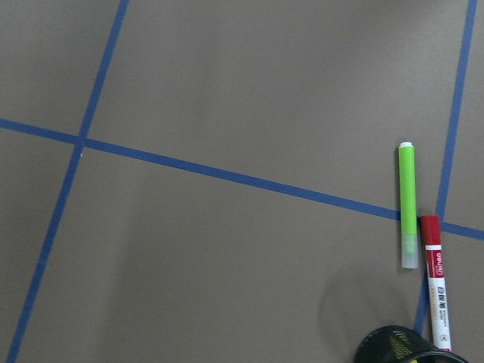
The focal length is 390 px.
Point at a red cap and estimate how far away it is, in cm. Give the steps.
Position in the image: (429, 221)
Endpoints: (429, 215), (431, 244)
Span in pixels = √((431 - 429)² + (244 - 215)²) = 29 px
True span ≈ 2.9 cm
Distance from the camera = focal length × true span / span in pixels = 390 × 2.9 / 29 = 39.0 cm
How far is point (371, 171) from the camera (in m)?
0.428
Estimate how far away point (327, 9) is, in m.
0.456
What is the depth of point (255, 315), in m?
0.408
